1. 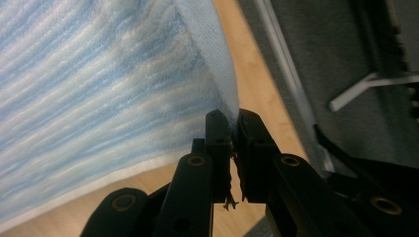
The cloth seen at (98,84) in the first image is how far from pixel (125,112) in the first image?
4.5 cm
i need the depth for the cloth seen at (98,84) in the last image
25.8 cm
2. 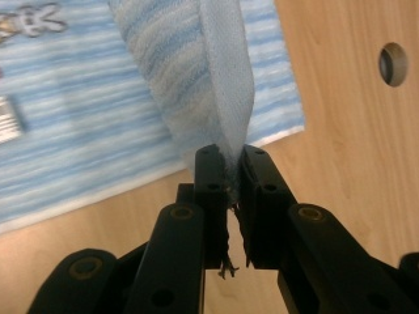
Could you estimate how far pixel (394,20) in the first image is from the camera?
128.8 cm
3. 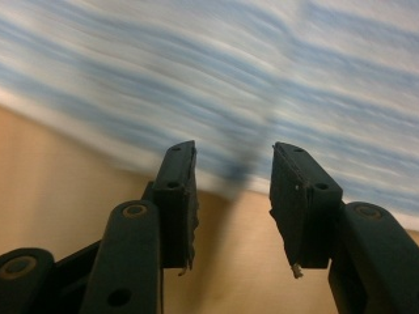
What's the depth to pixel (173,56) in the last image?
13.3 cm
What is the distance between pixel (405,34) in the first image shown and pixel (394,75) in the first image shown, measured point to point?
29.9 cm
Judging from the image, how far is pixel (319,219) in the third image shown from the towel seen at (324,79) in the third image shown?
8.6 cm
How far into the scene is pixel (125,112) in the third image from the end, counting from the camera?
27.0 cm
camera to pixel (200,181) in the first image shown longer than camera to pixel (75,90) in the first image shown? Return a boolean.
false
